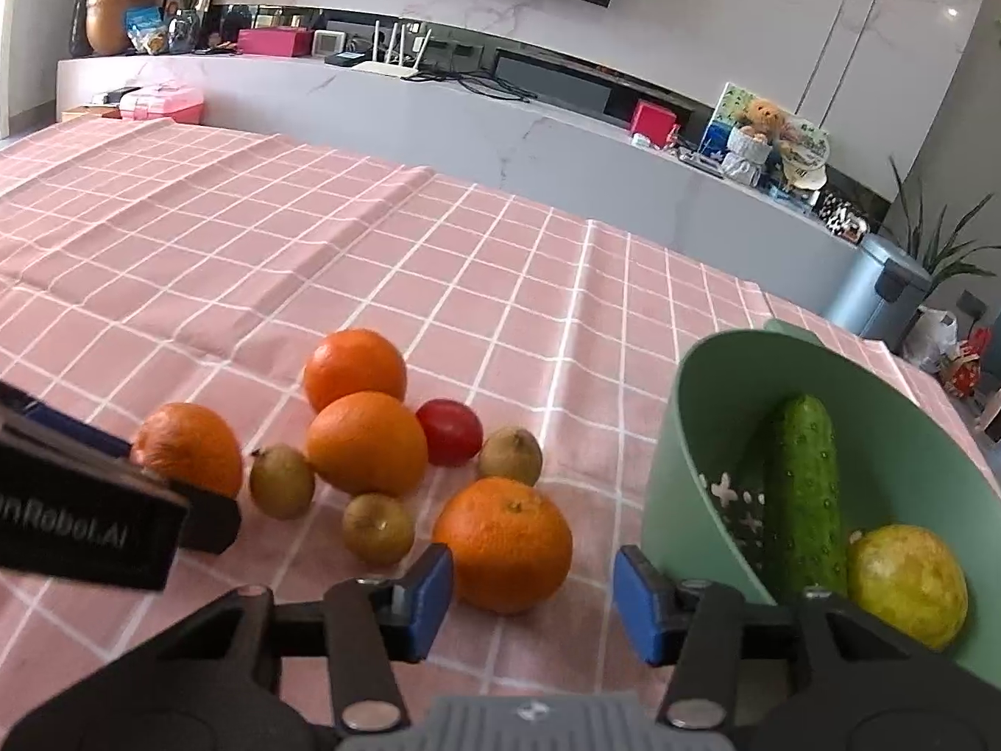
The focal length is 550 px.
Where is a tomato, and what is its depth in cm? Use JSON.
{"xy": [452, 425], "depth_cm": 21.6}
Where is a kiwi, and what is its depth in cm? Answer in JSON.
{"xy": [513, 452], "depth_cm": 21.2}
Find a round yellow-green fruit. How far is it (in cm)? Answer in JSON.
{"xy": [905, 575], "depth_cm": 18.0}
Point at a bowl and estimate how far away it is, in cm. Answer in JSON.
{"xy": [902, 473], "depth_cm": 24.1}
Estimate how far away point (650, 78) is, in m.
1.49
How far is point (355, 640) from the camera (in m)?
0.08
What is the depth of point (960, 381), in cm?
165.5
